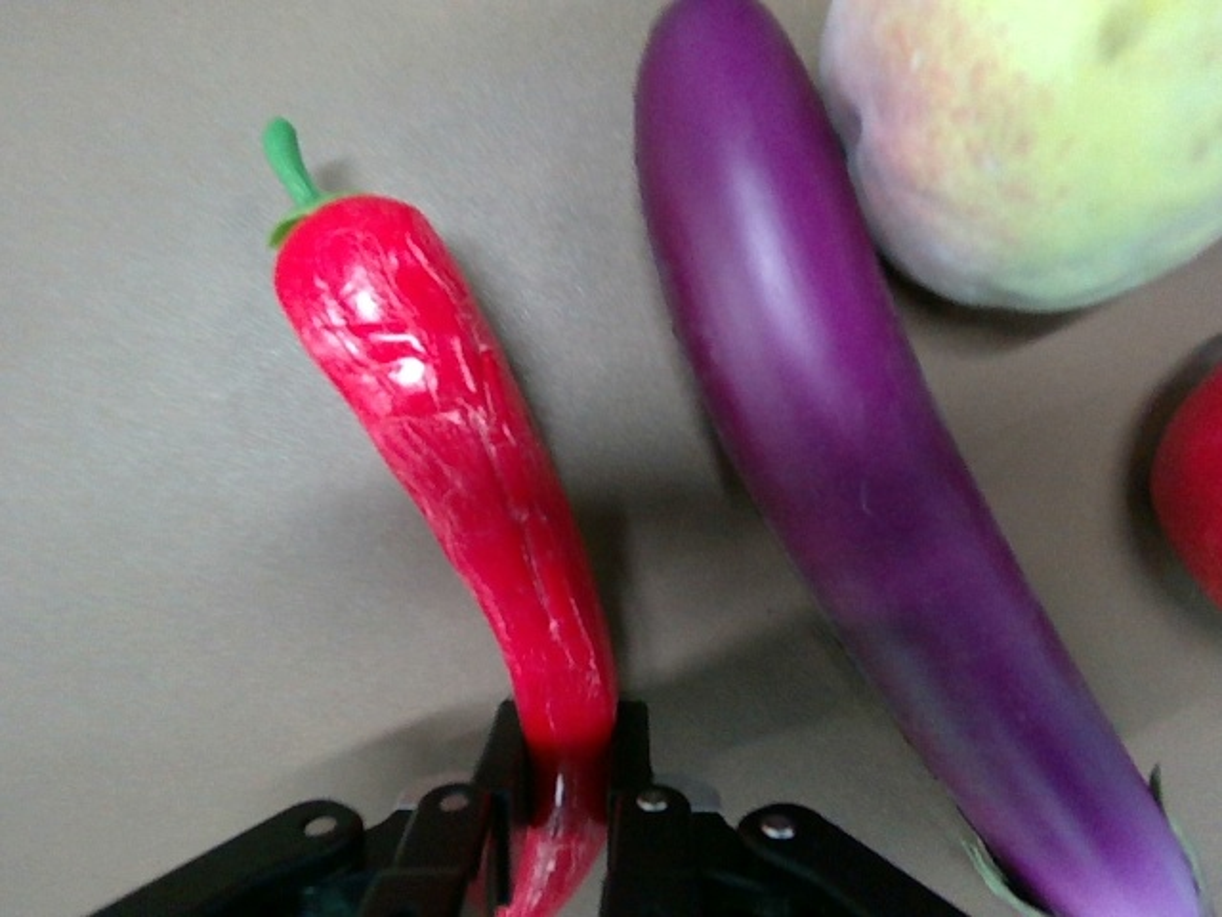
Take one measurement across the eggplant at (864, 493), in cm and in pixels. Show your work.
True span ≈ 3.8 cm
Edge pixels: (778, 535), (956, 449)
Span in the image = √((956 - 778)² + (535 - 449)²) = 198 px
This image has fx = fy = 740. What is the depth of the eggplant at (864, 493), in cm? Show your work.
Distance = focal length · true span / span in the image = 740 · 3.8 / 198 = 14.2 cm
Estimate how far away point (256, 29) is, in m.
0.148
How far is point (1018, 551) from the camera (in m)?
0.171
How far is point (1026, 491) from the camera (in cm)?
17.0
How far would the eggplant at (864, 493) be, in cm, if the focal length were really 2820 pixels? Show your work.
Distance = focal length · true span / span in the image = 2820 · 3.8 / 198 = 54.1 cm
